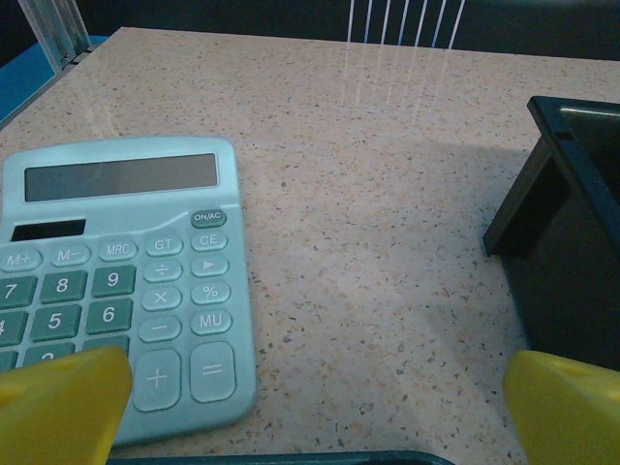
How far is the black bin at x=554, y=230 laterally from where the fingertips are? right 0.103 m
In gripper-forward terms, how far away is the black bin at x=554, y=230 from the tips? around 0.079 m
